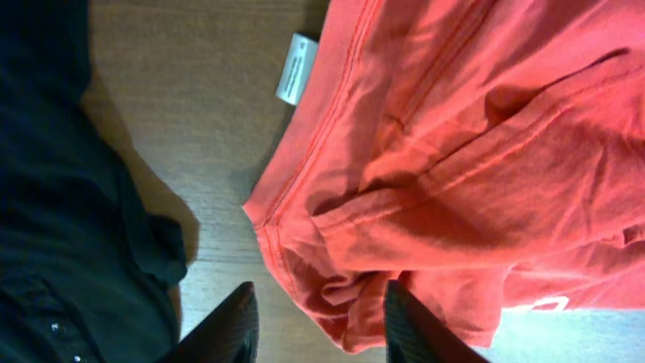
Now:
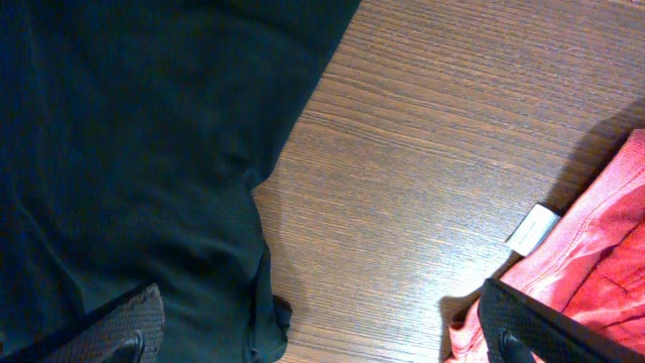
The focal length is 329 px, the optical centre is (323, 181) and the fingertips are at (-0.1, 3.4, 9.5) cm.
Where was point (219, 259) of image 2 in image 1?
[72, 187]
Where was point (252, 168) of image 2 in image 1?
[48, 77]
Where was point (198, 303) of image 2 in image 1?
[69, 237]
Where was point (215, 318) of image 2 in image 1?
[90, 248]
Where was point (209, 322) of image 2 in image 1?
[85, 253]
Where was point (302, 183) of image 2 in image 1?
[132, 82]
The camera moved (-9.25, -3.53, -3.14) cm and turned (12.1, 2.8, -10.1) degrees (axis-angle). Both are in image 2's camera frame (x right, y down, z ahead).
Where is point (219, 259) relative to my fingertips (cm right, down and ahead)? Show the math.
Match in image 1: (72, 187)
Lens distortion: small
With the camera's turn undone = (72, 187) rotated by (-12.1, -2.8, 10.1) degrees = (39, 210)
Shift in x = 39 - 219 = -180 px
Pixels from centre = 39 - 323 = -284 px
Depth = (focal length × move right - pixels from centre × move ahead) / shift = (329 × (-9.25) - (-284) × (-3.14)) / (-180) = (-3043.25 - 891.76) / (-180) = -3935.01 / (-180) = 21.9 cm
Right of the camera = (x - centre x) × depth / focal length = (219 - 323) × 21.9 / 329 = -6.9 cm
Down from the camera = (y - centre y) × depth / focal length = (259 - 181) × 21.9 / 329 = 5.2 cm
Offset = (right, down, depth) - fingertips = (-6.9, 5.2, 21.9) - (-0.1, 3.4, 9.5) = (-6.8, 1.8, 12.4) cm
Would the fingertips close on that exact spot? no
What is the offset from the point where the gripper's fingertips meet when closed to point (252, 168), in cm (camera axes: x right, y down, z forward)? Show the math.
Match in image 1: (48, 77)
Lens distortion: small
With the camera's turn undone = (48, 77) rotated by (-12.1, -2.8, 10.1) degrees = (53, 100)
Shift in x = 53 - 252 = -199 px
Pixels from centre = 53 - 323 = -270 px
Depth = (focal length × move right - pixels from centre × move ahead) / shift = (329 × (-9.25) - (-270) × (-3.14)) / (-199) = (-3043.25 - 847.8) / (-199) = -3891.05 / (-199) = 19.6 cm
Right of the camera = (x - centre x) × depth / focal length = (252 - 323) × 19.6 / 329 = -4.2 cm
Down from the camera = (y - centre y) × depth / focal length = (168 - 181) × 19.6 / 329 = -0.8 cm
Offset = (right, down, depth) - fingertips = (-4.2, -0.8, 19.6) - (-0.1, 3.4, 9.5) = (-4.1, -4.2, 10.1) cm
Would the fingertips close on that exact spot? no
